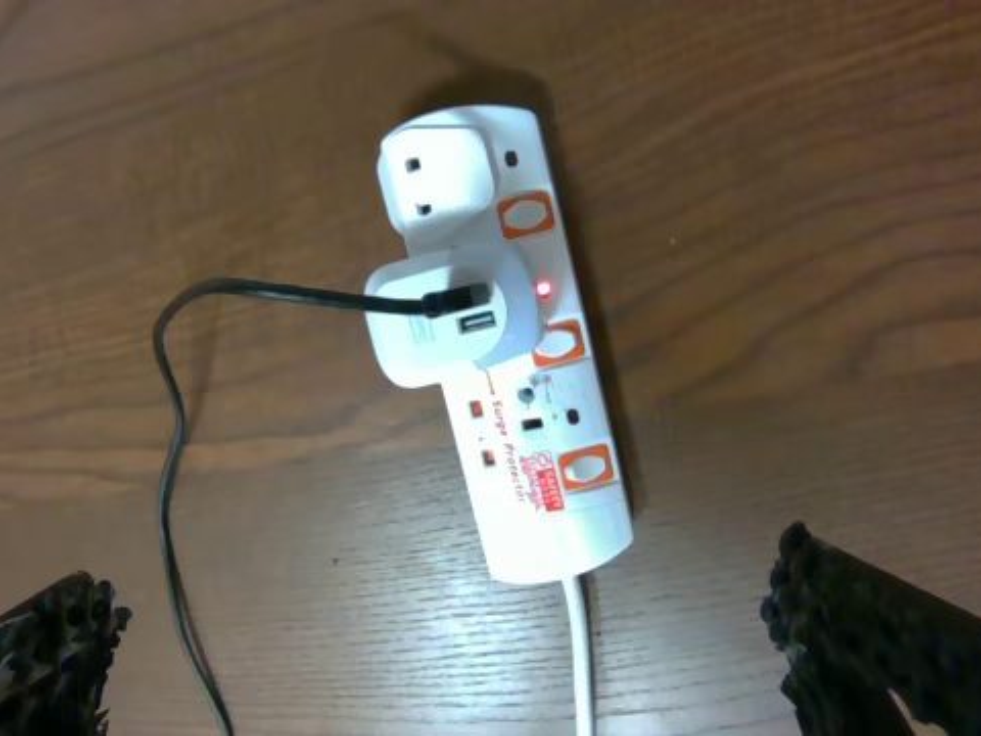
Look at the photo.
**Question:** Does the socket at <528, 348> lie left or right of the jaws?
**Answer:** Pretty sure it's right.

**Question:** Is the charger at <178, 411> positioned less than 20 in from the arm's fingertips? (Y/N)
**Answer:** Y

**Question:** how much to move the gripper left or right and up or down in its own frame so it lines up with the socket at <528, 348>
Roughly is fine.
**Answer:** The sideways and vertical offset from the gripper's axis to the socket at <528, 348> is 4 cm to the right and 3 cm down.

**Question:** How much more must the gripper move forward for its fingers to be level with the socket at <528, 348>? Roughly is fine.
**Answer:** 16 cm or so.

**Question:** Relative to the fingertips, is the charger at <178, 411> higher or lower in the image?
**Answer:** In the image, the charger at <178, 411> appears higher than the fingertips.

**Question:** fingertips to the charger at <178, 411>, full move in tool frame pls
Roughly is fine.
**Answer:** Move the gripper 13 cm to the left, 10 cm down and 25 cm forward.

